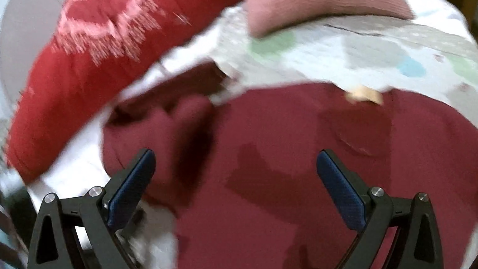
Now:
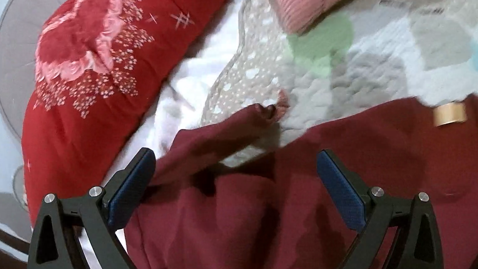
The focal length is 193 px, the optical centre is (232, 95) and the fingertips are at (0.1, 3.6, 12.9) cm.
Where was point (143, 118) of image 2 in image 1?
[135, 80]
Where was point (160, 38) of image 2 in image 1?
[164, 28]
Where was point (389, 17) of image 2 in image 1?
[328, 35]
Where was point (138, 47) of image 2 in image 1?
[148, 29]
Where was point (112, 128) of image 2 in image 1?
[113, 80]
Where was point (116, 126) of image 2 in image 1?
[116, 79]
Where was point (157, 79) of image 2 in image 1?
[154, 55]
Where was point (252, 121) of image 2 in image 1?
[210, 72]
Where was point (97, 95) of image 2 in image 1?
[110, 53]
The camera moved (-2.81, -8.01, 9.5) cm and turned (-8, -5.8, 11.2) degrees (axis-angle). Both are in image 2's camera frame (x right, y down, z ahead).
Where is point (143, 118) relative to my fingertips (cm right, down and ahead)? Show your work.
Match in image 1: (135, 80)
Lens distortion: small
Without the rotation = (135, 80) rotated by (8, 5.8, -11.2) degrees = (154, 71)
Disparity in y = 71 − 118 = -47 px
Pixels from centre = 71 − 95 = -24 px
Depth = (focal length × move down − pixels from centre × move ahead) ÷ disparity = (193 × (-8.01) − (-24) × 9.5) ÷ (-47) = (-1545.93 − (-228)) ÷ (-47) = -1317.93 ÷ (-47) = 28.0 cm
Right of the camera ≈ -14.0 cm
Down from the camera ≈ 3.6 cm
From the fingertips = (right, down, depth) − fingertips = (-14.0, 3.6, 28.0) − (0.1, 3.6, 12.9) = (-14.1, 0.0, 15.1) cm
Would closing now pinch that exact spot? no
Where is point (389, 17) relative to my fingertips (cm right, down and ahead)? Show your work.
Match in image 1: (328, 35)
Lens distortion: too large to triangulate
Depth ≈ 16.2 cm
Right of the camera ≈ 19.1 cm
Down from the camera ≈ -9.5 cm
From the fingertips = (right, down, depth) − fingertips = (19.1, -9.5, 16.2) − (0.1, 3.6, 12.9) = (19.0, -13.1, 3.3) cm
Would closing now pinch that exact spot? no
